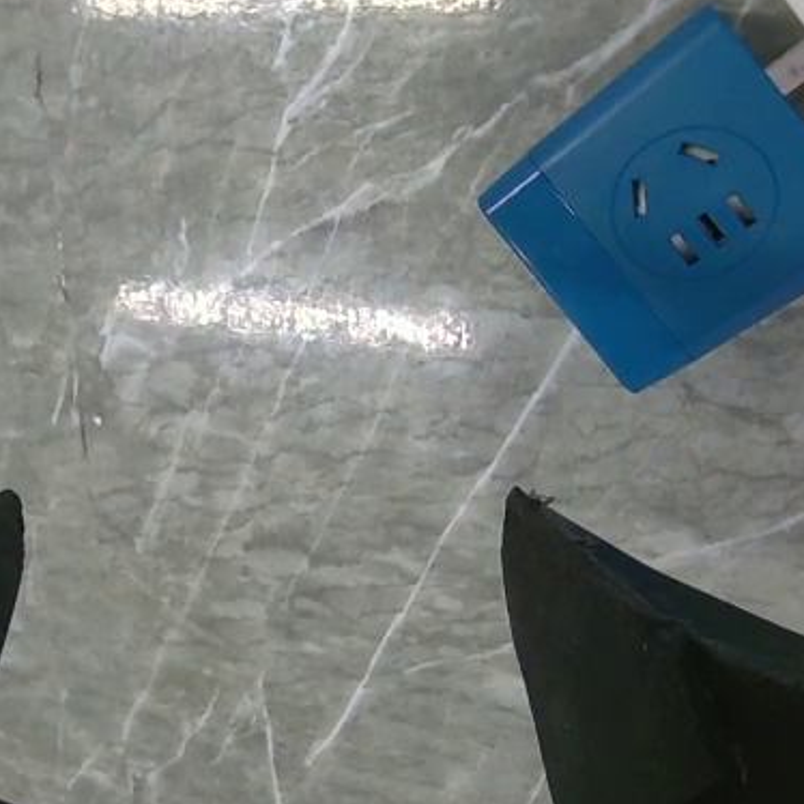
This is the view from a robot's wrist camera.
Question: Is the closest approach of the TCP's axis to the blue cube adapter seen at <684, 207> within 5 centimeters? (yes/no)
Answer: No

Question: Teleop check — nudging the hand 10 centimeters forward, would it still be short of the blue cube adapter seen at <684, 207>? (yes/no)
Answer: No

